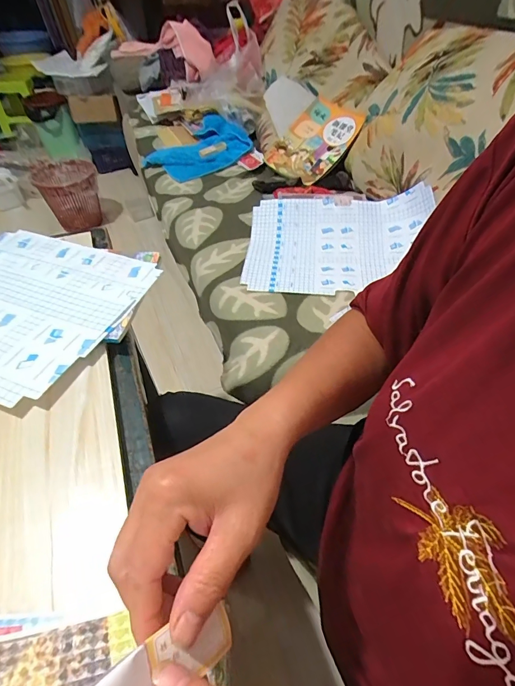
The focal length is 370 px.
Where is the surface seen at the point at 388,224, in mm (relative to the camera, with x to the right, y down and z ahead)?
(300, -272, 840)

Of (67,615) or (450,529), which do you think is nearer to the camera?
(450,529)

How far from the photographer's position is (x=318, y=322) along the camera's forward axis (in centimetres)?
68.9

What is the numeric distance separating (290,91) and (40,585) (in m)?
1.35

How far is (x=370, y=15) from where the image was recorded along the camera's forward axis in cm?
109.5

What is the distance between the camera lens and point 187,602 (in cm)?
17.8

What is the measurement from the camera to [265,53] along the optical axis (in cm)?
130.9

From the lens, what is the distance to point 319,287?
2.444 feet

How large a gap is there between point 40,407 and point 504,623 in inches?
16.19

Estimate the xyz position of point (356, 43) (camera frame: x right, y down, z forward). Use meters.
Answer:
(0.306, -0.923, 1.132)

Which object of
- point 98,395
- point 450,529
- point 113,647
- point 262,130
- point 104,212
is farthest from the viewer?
point 104,212

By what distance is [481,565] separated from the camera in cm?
18.0

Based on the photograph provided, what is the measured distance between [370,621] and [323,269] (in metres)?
0.64

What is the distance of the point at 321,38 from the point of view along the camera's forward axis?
3.974 ft

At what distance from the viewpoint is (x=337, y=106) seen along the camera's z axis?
3.591ft

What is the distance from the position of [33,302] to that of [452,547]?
20.60 inches

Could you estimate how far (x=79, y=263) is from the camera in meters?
0.55

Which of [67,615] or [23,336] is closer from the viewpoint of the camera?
[67,615]

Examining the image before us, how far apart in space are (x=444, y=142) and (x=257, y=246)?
17.87 inches

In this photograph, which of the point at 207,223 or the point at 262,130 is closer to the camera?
the point at 207,223

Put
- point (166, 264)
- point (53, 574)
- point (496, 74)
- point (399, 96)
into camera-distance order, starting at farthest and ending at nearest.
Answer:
point (166, 264)
point (399, 96)
point (496, 74)
point (53, 574)

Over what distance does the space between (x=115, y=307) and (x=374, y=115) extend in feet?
2.84

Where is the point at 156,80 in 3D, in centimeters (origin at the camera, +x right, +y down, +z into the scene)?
(-40.8, -105.8, 148.4)
